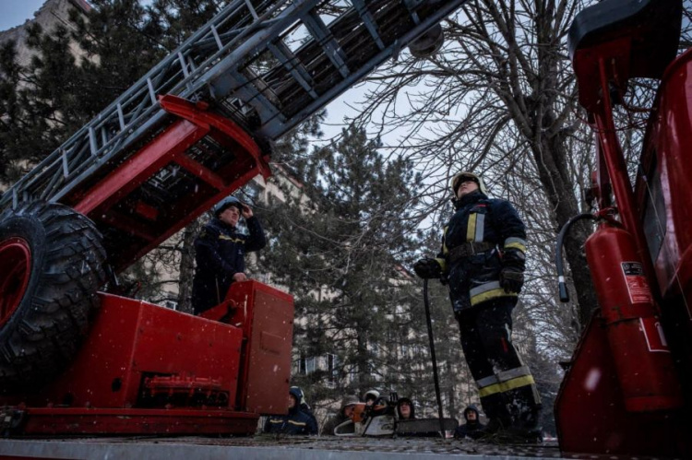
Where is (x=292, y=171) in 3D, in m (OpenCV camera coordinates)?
(-1.36, -1.48, 11.55)

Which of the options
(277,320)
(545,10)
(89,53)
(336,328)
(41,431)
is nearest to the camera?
(41,431)

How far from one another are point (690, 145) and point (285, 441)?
2096 mm

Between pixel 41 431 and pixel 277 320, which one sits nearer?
pixel 41 431

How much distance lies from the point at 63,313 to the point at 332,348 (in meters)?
12.9

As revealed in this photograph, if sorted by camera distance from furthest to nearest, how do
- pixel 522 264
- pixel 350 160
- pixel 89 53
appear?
1. pixel 89 53
2. pixel 350 160
3. pixel 522 264

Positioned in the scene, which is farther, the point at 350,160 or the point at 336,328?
the point at 336,328

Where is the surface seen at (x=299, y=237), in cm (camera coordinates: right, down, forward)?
(-140, 22, 1385)

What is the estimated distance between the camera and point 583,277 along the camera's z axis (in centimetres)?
534

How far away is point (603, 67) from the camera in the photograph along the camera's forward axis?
6.16 ft

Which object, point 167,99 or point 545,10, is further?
point 545,10

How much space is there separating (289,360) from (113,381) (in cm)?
146

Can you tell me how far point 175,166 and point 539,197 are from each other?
809cm

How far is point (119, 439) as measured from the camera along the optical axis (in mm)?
2293

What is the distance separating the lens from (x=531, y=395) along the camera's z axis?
9.08 feet

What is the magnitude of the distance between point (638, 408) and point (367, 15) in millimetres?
3206

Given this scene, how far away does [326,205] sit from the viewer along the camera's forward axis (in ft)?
49.9

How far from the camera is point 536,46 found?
527cm

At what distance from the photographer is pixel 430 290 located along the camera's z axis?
61.9 ft

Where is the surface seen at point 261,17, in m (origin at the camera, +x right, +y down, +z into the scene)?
(-0.67, -1.68, 3.65)

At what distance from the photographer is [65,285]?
106 inches

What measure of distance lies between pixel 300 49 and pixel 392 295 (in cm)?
1335

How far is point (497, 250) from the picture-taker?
329cm
